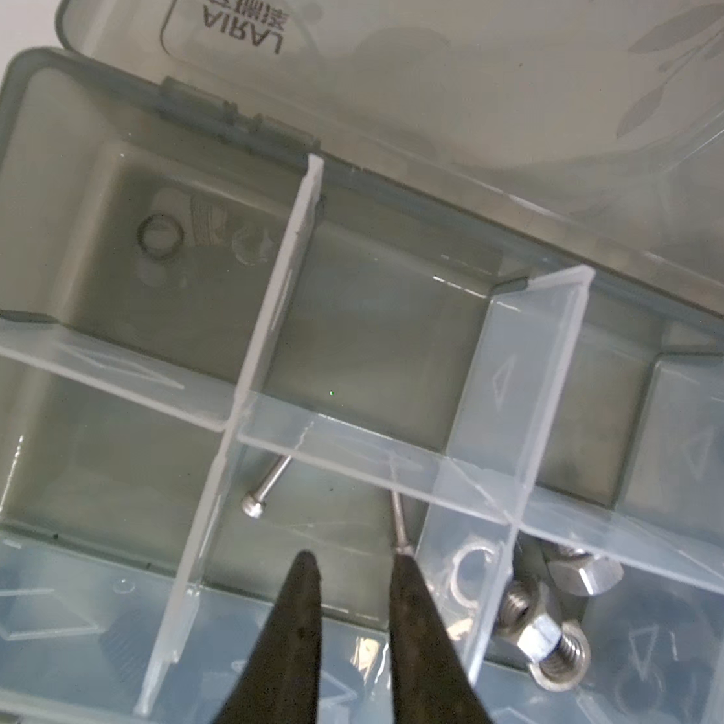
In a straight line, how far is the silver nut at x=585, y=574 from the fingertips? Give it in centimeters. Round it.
9
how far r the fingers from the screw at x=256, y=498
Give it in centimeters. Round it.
7
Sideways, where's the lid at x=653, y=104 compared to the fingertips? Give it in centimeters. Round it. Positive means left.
-12
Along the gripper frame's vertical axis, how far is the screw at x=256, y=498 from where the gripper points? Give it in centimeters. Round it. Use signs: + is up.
-3
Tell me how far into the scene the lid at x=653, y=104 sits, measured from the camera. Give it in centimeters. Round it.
17
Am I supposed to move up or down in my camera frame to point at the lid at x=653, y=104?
up
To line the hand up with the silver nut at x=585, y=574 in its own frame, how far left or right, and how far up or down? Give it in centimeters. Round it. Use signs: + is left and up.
(-8, -4)
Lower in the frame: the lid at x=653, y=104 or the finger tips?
the finger tips
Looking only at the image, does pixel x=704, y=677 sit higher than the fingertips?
no
